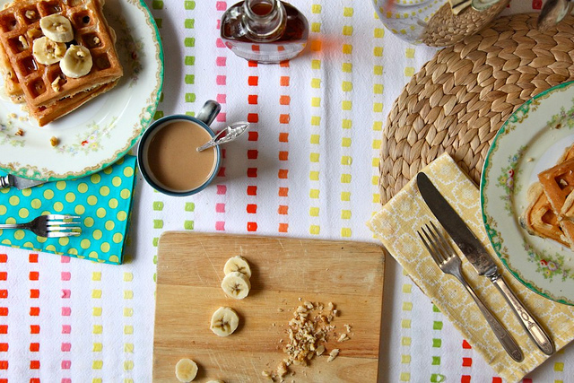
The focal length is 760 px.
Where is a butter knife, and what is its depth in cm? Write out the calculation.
Location: (481, 258)
Opposite edges: (418, 174), (552, 352)
Size in the image = sqrt((552 - 418)**2 + (352 - 174)**2) = 223 px
Physical size ~ 23.5 cm
Depth = focal length * physical size / size in the image = 760 * 23.5 / 223 = 80.1 cm
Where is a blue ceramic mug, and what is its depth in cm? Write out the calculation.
Location: (180, 152)
Opposite edges: (156, 189), (213, 101)
Size in the image = sqrt((213 - 156)**2 + (189 - 101)**2) = 105 px
Physical size ~ 11.1 cm
Depth = focal length * physical size / size in the image = 760 * 11.1 / 105 = 80.3 cm
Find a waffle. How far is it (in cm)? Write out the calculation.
Location: (67, 104)
Opposite edges: (34, 117), (118, 80)
Size in the image = sqrt((118 - 34)**2 + (117 - 80)**2) = 92 px
Physical size ~ 9.9 cm
Depth = focal length * physical size / size in the image = 760 * 9.9 / 92 = 81.8 cm
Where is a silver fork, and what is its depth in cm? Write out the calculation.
Location: (455, 269)
Opposite edges: (424, 226), (521, 361)
Size in the image = sqrt((521 - 424)**2 + (361 - 226)**2) = 166 px
Physical size ~ 17.6 cm
Depth = focal length * physical size / size in the image = 760 * 17.6 / 166 = 80.6 cm
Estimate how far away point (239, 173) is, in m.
0.839
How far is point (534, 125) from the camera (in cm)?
76.4
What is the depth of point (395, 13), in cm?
74.4
